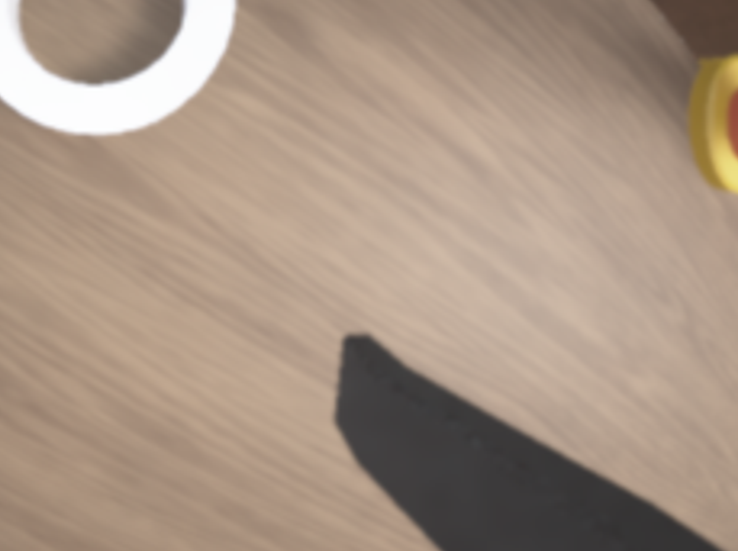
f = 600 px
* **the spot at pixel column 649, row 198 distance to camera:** 359 millimeters.
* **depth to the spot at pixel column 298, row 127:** 268 millimeters.
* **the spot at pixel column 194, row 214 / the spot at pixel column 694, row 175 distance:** 326 millimeters.
